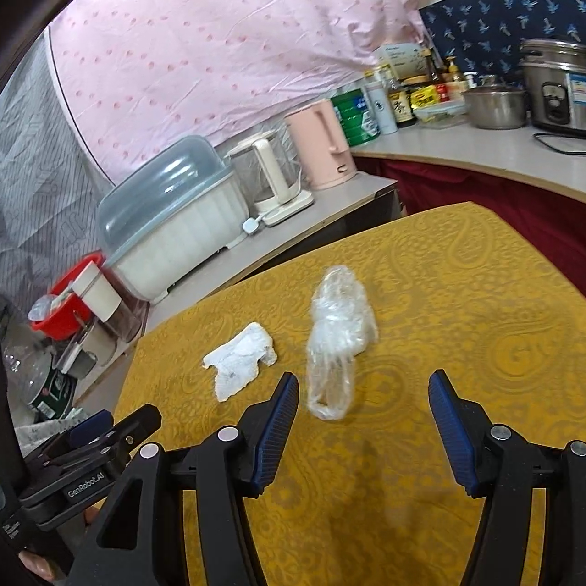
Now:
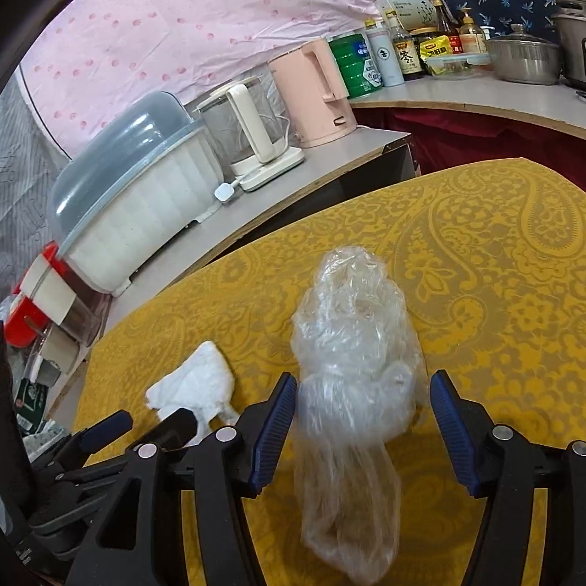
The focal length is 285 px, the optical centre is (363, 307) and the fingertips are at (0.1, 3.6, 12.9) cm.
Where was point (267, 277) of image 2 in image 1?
[291, 286]
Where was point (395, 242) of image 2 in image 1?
[369, 265]
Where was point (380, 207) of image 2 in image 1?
[364, 243]
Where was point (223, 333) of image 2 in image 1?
[263, 319]
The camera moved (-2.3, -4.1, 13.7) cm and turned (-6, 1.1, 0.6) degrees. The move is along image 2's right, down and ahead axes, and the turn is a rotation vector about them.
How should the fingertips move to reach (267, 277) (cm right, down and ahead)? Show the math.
Match in image 1: (291, 286)
Lens distortion: small
With the camera's turn undone = (291, 286) rotated by (6, -1.1, -0.6) degrees = (284, 256)
Disparity in y = 256 − 277 = -21 px
Pixels from centre = 256 − 307 = -51 px
Depth = (focal length × move down − pixels from centre × move ahead) / disparity = (285 × (-4.1) − (-51) × 13.7) / (-21) = (-1168.5 − (-698.7)) / (-21) = -469.8 / (-21) = 22.4 cm
Right of the camera ≈ -7.9 cm
Down from the camera ≈ -2.5 cm
Offset = (right, down, depth) − fingertips = (-7.9, -2.5, 22.4) − (0.1, 3.6, 12.9) = (-8.0, -6.1, 9.5) cm
Would the fingertips close on that exact spot? no
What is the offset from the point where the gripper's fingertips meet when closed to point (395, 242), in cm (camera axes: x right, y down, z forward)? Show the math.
Match in image 1: (369, 265)
Lens distortion: small
With the camera's turn undone = (369, 265) rotated by (6, -1.1, -0.6) degrees = (363, 234)
Disparity in x = 363 − 395 = -32 px
Pixels from centre = 363 − 363 = 0 px
Depth = (focal length × move right − pixels from centre × move ahead) / disparity = (285 × (-2.3) − 0 × 13.7) / (-32) = (-655.5 − 0) / (-32) = -655.5 / (-32) = 20.5 cm
Right of the camera = (x − centre x) × depth / focal length = (395 − 363) × 20.5 / 285 = 2.3 cm
Down from the camera = (y − centre y) × depth / focal length = (242 − 307) × 20.5 / 285 = -4.7 cm
Offset = (right, down, depth) − fingertips = (2.3, -4.7, 20.5) − (0.1, 3.6, 12.9) = (2.2, -8.3, 7.6) cm
Would the fingertips close on that exact spot? no
